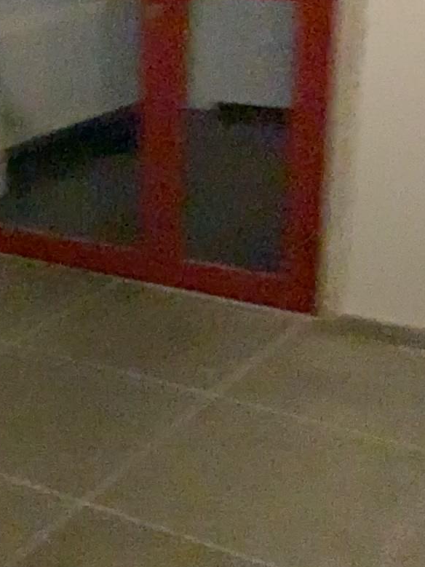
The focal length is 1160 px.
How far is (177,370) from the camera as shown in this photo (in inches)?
136

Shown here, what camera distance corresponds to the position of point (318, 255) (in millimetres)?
3783

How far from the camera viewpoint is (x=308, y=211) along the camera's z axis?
3.72m

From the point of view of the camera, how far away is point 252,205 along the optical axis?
15.0 feet

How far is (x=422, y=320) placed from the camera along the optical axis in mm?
3661

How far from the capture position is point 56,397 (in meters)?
3.26

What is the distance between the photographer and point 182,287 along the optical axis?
3.95 m

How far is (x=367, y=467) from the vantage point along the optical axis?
9.61 ft

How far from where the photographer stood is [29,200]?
4847 millimetres
